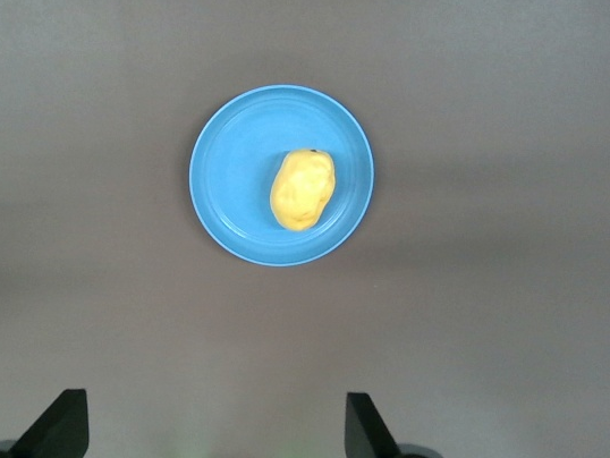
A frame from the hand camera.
- What's the span of the potato along its longest direction?
- 86 millimeters
- Depth reading at the plate?
- 489 millimeters
- For my lab report, what is the width of the plate?
- 199 millimeters
- Planning a pinch grasp: is the potato narrower than the 120 millimeters finger gap? Reply YES or NO.
- YES
- distance from camera to the potato?
- 445 millimeters
